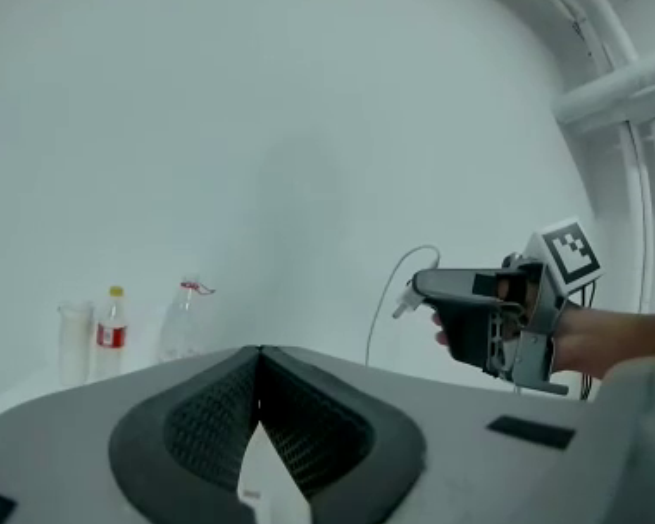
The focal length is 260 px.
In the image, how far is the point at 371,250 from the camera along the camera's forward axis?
2.241ft

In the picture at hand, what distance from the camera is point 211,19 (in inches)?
19.01

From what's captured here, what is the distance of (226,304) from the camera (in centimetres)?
55.0

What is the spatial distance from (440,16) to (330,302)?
4.008 ft

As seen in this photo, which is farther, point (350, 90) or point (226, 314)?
point (350, 90)

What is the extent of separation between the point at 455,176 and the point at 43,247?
115.9 centimetres

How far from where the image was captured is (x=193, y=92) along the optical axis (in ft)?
1.595

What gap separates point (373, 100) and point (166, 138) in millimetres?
578

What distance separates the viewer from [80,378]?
0.395 meters

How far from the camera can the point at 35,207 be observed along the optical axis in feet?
1.149

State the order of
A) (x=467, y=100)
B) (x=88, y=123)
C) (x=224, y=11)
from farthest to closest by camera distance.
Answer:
(x=467, y=100) → (x=224, y=11) → (x=88, y=123)

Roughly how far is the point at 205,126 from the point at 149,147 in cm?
14.5

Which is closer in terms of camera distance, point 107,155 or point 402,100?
point 107,155

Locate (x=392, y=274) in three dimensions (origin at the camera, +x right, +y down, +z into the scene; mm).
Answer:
(171, 35, 711)

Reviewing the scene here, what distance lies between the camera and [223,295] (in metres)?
0.546

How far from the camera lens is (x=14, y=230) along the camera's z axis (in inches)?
12.95

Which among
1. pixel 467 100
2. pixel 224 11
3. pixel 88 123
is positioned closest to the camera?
pixel 88 123

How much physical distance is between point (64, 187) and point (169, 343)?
17.37 inches

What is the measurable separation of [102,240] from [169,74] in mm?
447

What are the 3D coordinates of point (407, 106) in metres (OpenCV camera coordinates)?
(0.268, -0.463, 0.726)

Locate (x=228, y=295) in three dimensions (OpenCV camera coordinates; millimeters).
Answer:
(-216, 80, 551)

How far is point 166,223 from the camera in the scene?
48.6cm
